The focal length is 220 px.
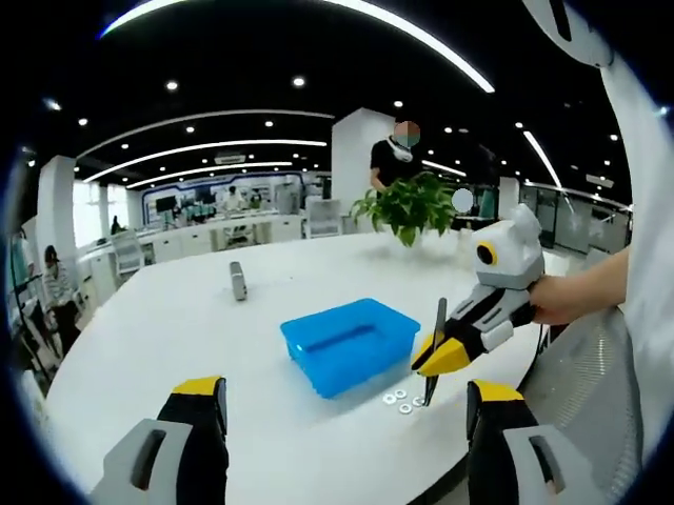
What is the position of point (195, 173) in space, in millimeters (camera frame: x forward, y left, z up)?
(4016, 3755, 2475)

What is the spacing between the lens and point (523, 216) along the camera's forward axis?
157 millimetres

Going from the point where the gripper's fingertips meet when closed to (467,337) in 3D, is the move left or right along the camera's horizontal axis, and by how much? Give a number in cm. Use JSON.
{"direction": "right", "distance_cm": 10.3}

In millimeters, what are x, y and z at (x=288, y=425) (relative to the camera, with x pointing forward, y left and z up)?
(193, 67, -163)

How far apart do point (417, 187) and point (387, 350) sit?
2.109 ft

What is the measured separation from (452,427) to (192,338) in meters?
0.429

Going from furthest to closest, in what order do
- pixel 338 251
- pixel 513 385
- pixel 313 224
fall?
pixel 313 224
pixel 338 251
pixel 513 385

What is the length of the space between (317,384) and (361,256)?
67.2 cm

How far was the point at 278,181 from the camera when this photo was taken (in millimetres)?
4655

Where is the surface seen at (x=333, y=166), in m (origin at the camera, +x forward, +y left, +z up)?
(3.745, 0.303, 1.990)

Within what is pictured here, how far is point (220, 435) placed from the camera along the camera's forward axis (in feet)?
0.197

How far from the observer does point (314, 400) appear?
0.762ft

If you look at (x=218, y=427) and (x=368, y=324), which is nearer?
(x=218, y=427)

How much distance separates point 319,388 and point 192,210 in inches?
226.63

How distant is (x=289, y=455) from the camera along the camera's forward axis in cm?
15.7

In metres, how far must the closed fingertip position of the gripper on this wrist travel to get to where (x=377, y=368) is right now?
0.171

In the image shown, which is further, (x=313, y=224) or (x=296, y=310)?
(x=313, y=224)

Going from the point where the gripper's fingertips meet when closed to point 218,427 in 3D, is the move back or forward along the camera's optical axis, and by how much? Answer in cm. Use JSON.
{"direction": "back", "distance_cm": 5.4}

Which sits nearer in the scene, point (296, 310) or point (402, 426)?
point (402, 426)

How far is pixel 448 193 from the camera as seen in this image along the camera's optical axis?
745mm

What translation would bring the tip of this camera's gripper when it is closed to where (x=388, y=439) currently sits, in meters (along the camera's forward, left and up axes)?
(0.064, -0.036, -0.110)

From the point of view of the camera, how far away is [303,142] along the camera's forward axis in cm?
433.3

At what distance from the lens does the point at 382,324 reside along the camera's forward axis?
363mm

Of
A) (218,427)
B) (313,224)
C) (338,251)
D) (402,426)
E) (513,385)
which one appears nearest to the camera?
(218,427)

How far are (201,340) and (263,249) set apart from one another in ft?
2.327

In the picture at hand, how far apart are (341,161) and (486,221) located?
2.771 m

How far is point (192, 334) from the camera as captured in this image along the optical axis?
0.333 metres
